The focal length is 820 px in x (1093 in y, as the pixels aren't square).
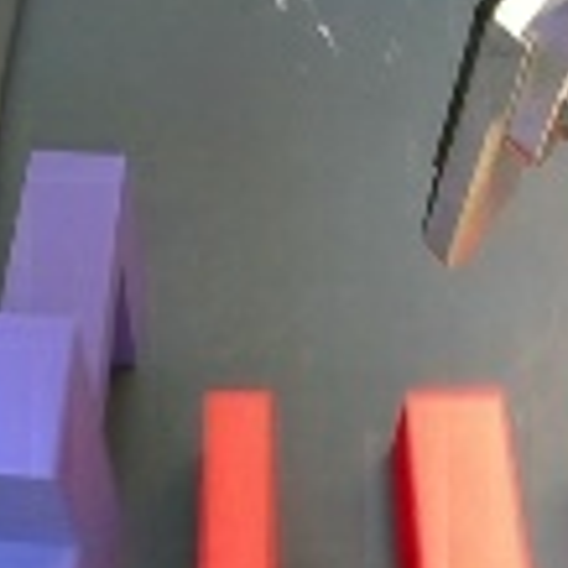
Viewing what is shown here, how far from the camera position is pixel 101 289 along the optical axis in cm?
23.1

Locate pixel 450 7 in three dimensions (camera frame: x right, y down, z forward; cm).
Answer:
(7.7, -9.6, 37.6)

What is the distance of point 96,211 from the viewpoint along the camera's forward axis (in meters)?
0.242

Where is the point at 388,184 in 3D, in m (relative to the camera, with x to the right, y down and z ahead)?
(0.042, -0.030, 0.333)

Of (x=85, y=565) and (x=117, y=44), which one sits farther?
(x=117, y=44)

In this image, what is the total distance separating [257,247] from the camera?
1.044 ft

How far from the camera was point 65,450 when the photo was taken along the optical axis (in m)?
0.183

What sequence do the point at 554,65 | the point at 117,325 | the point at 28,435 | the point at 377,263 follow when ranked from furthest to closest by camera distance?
the point at 377,263
the point at 117,325
the point at 28,435
the point at 554,65

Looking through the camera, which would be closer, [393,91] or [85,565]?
[85,565]

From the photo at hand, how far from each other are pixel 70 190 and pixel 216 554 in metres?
0.092

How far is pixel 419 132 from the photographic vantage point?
344 millimetres

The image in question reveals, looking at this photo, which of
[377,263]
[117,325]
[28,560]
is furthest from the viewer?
[377,263]

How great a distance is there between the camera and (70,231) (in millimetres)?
238

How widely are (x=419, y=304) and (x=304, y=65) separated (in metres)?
0.099

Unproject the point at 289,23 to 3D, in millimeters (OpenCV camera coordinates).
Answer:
(2, -89, 368)

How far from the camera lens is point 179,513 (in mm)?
276

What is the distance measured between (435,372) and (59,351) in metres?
0.156

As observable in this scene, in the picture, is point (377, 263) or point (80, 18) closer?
point (377, 263)

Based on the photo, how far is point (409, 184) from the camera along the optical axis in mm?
333

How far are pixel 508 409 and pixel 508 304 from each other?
32 mm

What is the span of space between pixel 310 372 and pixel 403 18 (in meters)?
0.143

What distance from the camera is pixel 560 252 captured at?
324 mm

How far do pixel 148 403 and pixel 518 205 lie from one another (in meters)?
0.157
